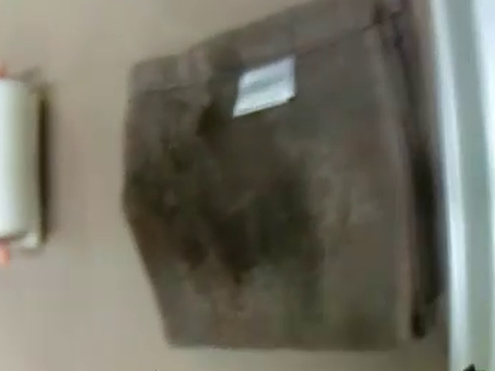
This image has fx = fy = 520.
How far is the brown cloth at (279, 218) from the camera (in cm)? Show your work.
True size ≈ 16.9 cm
Edges: (258, 21), (293, 348)
Size in the image = √((293 − 258)² + (348 − 21)²) = 329 px
Depth = focal length × true size ÷ size in the image = 520 × 16.9 ÷ 329 = 26.7 cm
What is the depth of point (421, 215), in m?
0.225
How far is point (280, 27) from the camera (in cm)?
24.7
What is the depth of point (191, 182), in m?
0.268
